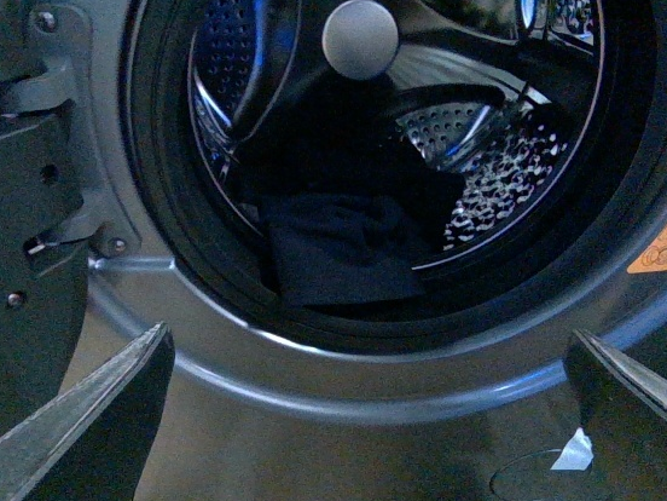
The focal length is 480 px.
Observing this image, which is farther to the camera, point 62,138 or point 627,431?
point 62,138

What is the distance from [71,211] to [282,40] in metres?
0.493

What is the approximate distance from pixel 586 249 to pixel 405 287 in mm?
145

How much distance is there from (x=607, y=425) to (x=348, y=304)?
320 mm

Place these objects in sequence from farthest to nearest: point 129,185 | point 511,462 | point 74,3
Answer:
point 511,462
point 129,185
point 74,3

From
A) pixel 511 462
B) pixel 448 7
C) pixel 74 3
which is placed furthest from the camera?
pixel 448 7

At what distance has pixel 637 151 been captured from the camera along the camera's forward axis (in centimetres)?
33.7

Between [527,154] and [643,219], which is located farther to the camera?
[527,154]

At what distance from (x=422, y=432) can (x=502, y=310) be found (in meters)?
0.150

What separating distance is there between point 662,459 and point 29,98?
292 millimetres

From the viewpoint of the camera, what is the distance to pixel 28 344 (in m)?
0.273

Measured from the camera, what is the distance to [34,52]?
0.252 metres

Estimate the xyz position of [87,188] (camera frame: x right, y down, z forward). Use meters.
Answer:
(-0.157, -0.040, 0.302)

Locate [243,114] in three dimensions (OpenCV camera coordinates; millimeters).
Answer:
(-139, -209, 739)

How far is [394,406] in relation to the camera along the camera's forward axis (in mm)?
450

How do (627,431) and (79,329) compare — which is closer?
(627,431)

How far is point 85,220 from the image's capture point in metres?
0.299

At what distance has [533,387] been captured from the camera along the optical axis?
0.438m

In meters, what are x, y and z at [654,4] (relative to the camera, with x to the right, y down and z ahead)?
(0.186, -0.143, 0.284)

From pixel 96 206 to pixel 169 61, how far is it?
4.18 inches

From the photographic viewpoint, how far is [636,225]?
14.01 inches

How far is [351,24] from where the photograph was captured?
0.678 metres

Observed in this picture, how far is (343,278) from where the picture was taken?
1.344ft
